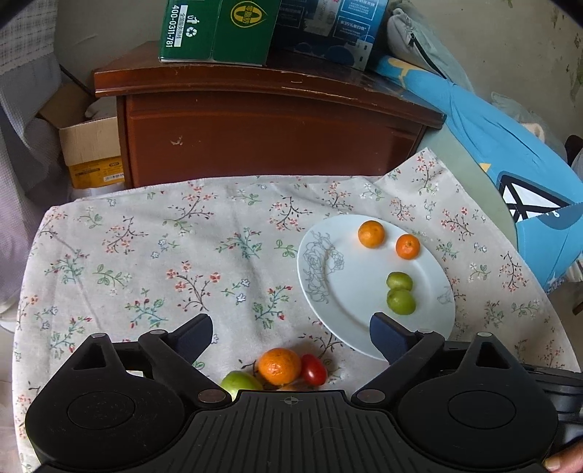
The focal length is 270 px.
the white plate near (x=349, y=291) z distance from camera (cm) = 28.4
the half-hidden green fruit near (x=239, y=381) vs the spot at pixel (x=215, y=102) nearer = half-hidden green fruit near (x=239, y=381)
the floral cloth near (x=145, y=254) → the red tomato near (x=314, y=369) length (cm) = 20.2
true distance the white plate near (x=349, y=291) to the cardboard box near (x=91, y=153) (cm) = 45.0
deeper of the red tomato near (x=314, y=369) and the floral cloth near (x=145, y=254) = floral cloth
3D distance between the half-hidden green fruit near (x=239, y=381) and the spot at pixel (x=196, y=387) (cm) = 12.8
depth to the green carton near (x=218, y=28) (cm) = 19.2
